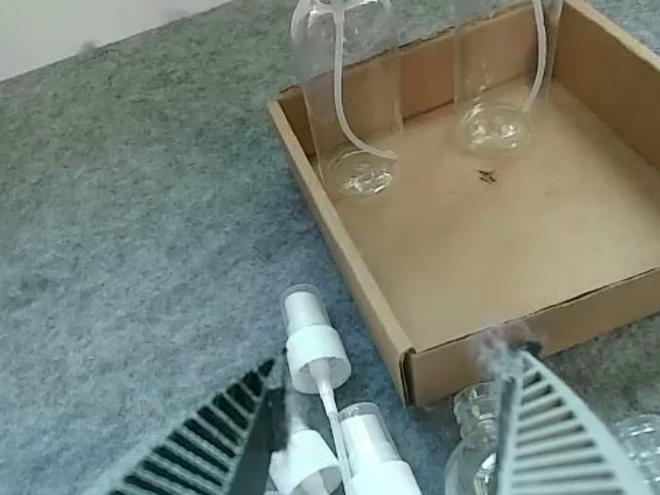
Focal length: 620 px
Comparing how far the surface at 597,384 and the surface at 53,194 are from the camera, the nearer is the surface at 597,384.
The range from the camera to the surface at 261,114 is 351mm.
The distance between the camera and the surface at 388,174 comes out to 302mm.
